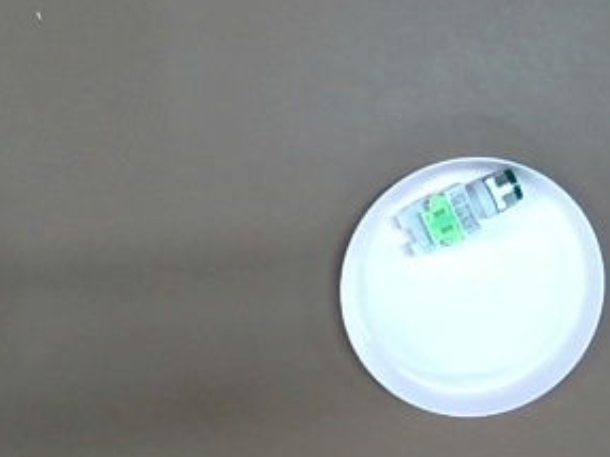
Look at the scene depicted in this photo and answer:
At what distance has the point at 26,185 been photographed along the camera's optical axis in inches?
23.53

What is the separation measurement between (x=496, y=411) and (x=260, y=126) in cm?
26.3

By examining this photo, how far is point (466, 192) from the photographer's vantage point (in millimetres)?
556

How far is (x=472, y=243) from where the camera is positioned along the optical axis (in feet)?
1.918

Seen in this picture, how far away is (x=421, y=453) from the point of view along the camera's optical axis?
603mm

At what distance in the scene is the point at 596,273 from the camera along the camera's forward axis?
1.885 feet

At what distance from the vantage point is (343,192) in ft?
1.930

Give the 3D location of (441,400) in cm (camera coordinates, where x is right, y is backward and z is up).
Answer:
(9.9, -58.8, -12.6)

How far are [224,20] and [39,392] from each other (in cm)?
30.3

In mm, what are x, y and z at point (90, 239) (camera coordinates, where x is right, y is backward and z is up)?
(-155, -599, -9)

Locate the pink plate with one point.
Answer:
[489,343]

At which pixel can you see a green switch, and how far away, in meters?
[441, 222], 0.558 meters

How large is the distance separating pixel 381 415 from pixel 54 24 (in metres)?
0.361

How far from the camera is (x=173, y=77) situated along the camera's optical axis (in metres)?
0.586

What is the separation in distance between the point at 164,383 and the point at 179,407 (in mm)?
21

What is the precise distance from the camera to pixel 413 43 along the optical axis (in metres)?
0.577
